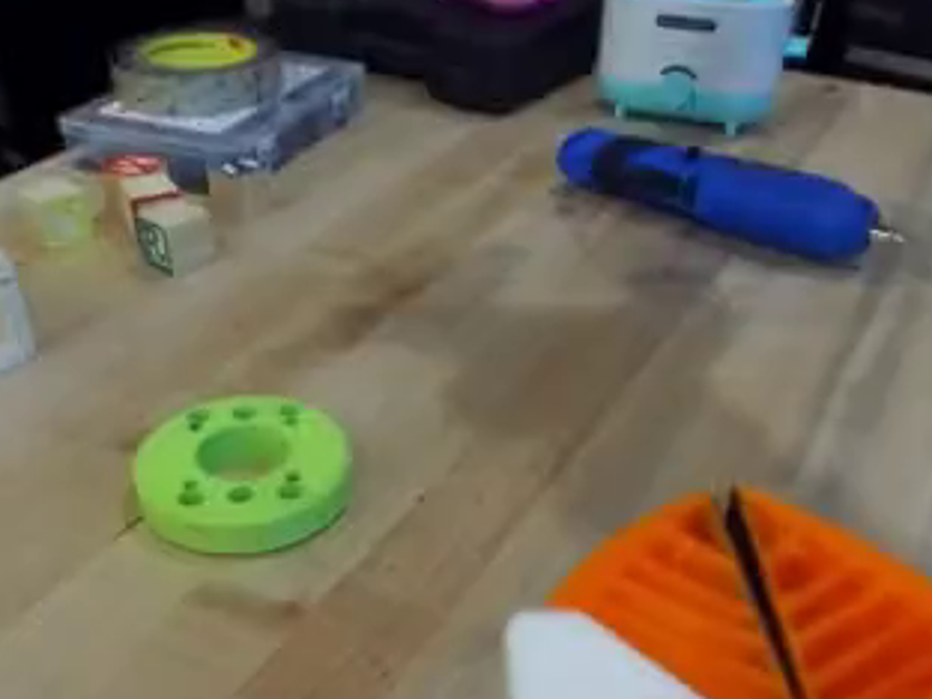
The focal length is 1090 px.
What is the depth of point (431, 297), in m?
0.595
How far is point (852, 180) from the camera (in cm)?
73.4
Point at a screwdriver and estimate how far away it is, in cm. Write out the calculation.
Location: (787, 210)
Edges: (557, 153), (899, 238)
Size in the image = √((899 − 557)² + (238 − 153)²) = 352 px
Actual size ≈ 21.7 cm
Distance = focal length × actual size ÷ size in the image = 1090 × 21.7 ÷ 352 = 67.2 cm
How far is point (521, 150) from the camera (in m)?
0.768
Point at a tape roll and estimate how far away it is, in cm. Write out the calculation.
Location: (195, 70)
Edges: (115, 73), (279, 73)
Size in the image = 279 − 115 = 164 px
Actual size ≈ 10.6 cm
Distance = focal length × actual size ÷ size in the image = 1090 × 10.6 ÷ 164 = 70.5 cm
